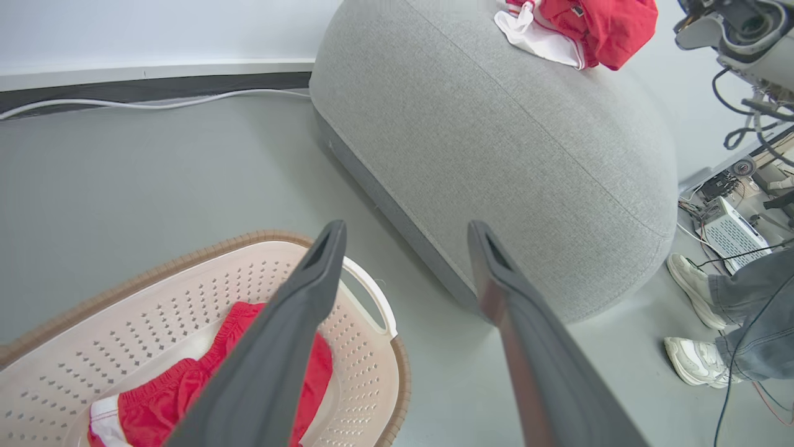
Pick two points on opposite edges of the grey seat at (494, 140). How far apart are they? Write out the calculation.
Real size ≈ 29.9 cm
Edges: (394, 225), (577, 71)
Size in the image = sqrt((577 - 394)^2 + (225 - 71)^2) = 239 px
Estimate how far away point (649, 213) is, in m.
0.287
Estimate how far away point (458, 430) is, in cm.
37.5
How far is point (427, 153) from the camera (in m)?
0.358
